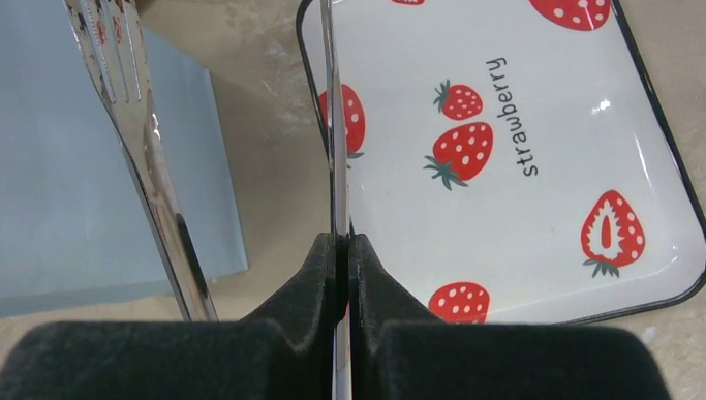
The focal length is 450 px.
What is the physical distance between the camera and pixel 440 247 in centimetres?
38.5

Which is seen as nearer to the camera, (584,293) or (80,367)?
(80,367)

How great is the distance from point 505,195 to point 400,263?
0.348 ft

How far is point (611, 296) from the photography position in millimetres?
349

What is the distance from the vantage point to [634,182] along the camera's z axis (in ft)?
1.16

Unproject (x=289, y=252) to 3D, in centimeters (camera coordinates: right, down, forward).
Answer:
(-5.9, 4.9, 41.9)

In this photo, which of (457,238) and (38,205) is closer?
(38,205)

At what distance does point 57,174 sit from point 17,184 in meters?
0.03

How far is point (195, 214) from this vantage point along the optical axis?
36.6 cm

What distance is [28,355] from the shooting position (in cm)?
3.3

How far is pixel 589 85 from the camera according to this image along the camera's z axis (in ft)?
1.21

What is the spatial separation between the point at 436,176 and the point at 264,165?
0.17m

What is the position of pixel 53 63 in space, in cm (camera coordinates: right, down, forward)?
(-17.4, -7.9, 25.3)

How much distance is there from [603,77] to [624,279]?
0.541 feet

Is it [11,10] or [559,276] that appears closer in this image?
[11,10]

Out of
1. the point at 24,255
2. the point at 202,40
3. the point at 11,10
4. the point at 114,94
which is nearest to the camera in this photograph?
the point at 114,94

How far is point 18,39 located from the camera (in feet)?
0.76

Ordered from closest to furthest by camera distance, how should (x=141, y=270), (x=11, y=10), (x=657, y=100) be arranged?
(x=11, y=10) < (x=141, y=270) < (x=657, y=100)

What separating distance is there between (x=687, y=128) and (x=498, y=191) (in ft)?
0.50

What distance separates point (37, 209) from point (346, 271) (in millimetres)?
189

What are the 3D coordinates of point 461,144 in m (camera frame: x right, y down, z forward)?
(0.094, -0.049, 0.390)

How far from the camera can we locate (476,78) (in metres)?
0.39

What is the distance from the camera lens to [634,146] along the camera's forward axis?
0.36 metres
